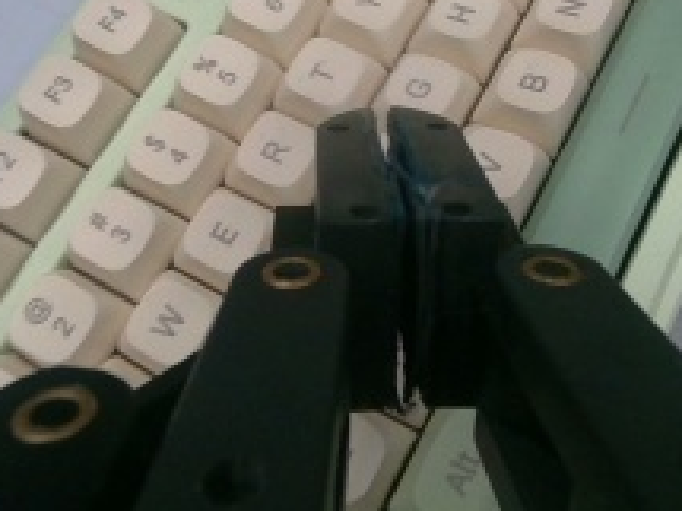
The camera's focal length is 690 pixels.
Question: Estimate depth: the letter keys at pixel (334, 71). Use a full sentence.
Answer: From the viewpoint of this photo, the letter keys at pixel (334, 71) is 13.4 centimeters away.

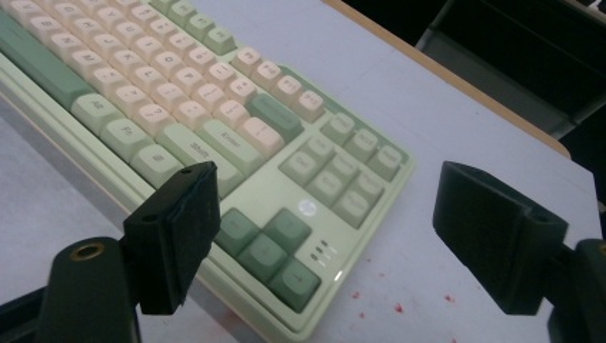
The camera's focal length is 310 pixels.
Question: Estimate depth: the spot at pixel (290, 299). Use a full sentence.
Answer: From the viewpoint of this photo, the spot at pixel (290, 299) is 13.7 centimeters away.

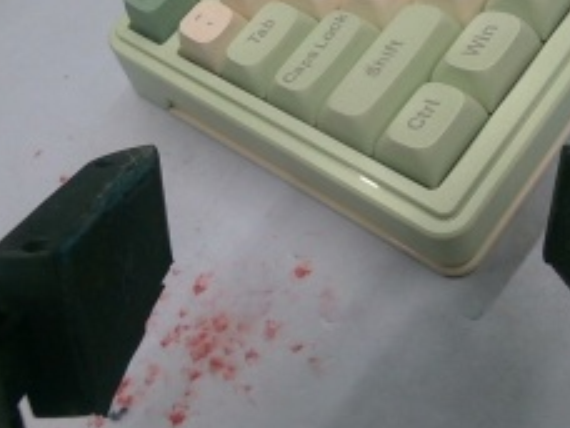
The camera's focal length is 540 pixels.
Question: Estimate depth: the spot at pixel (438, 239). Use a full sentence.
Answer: From the viewpoint of this photo, the spot at pixel (438, 239) is 11.8 centimeters away.

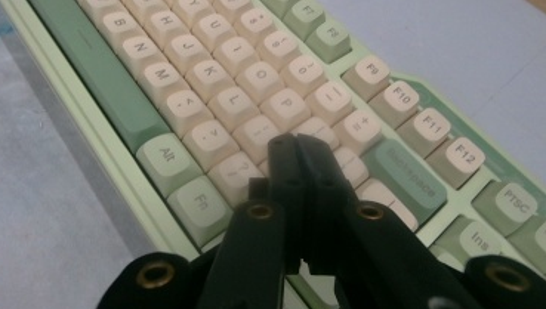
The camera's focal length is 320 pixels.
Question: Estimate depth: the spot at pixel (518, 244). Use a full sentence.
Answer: From the viewpoint of this photo, the spot at pixel (518, 244) is 13.2 centimeters away.

